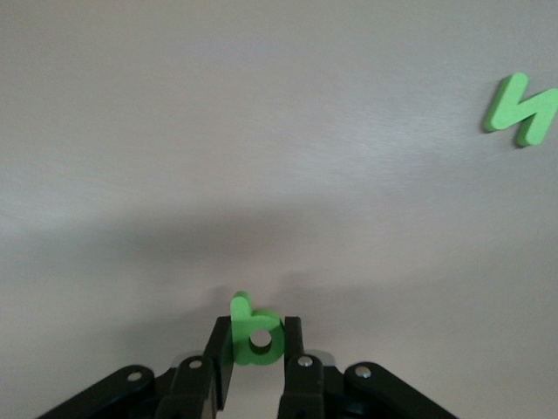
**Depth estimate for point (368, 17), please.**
18 cm

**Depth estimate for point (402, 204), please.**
19 cm

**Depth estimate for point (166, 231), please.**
19 cm

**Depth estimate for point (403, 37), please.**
18 cm

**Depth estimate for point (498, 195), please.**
19 cm

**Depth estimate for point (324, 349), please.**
19 cm

